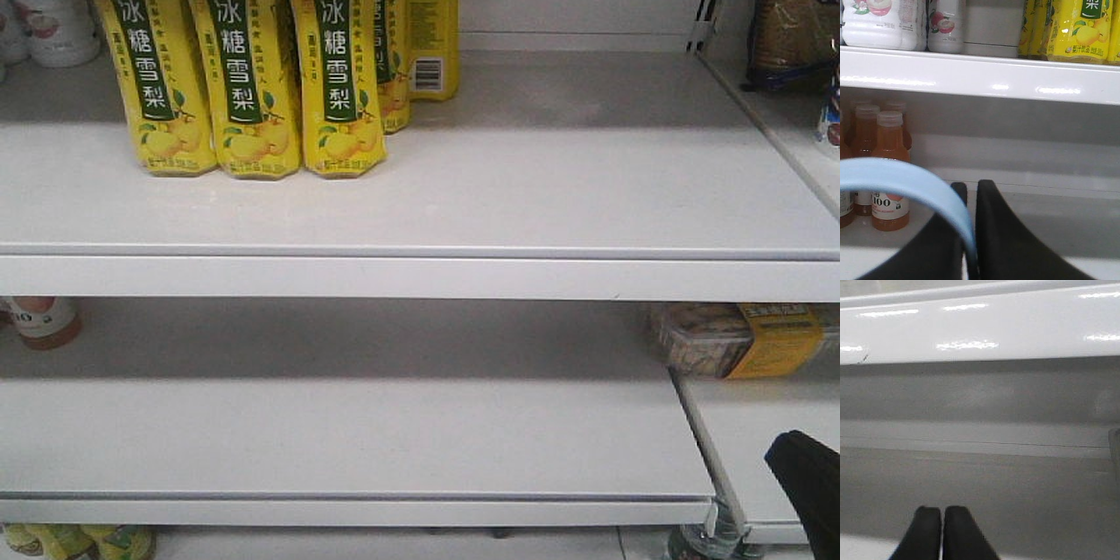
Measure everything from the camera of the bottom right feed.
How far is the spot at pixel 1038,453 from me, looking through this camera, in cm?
63.6 centimeters
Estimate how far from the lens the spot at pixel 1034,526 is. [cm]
50.3 centimeters
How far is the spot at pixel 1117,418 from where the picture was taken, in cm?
58.3 centimeters
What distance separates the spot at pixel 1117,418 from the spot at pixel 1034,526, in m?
0.184 meters
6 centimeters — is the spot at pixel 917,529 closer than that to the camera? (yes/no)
no
